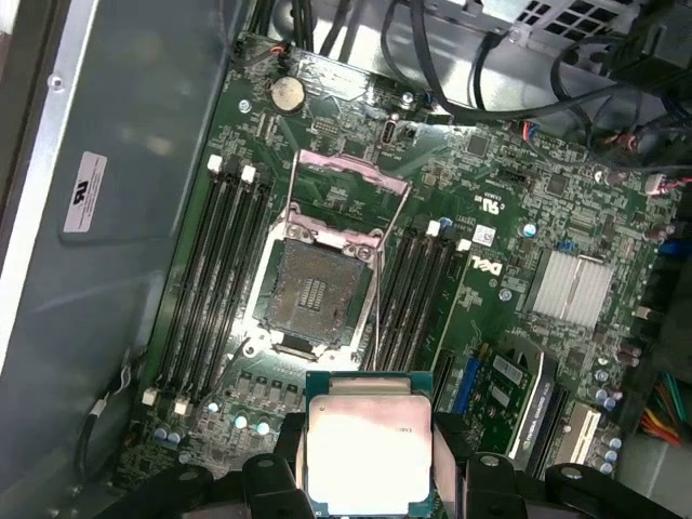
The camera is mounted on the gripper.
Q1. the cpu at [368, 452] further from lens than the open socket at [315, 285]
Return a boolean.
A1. False

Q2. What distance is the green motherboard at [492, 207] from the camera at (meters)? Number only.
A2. 0.278

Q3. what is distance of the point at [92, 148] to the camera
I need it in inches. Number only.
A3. 6.1

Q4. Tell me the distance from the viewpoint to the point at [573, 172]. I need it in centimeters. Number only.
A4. 27.8

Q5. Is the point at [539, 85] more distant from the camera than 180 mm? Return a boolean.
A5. True

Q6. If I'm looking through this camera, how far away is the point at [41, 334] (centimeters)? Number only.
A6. 15.8

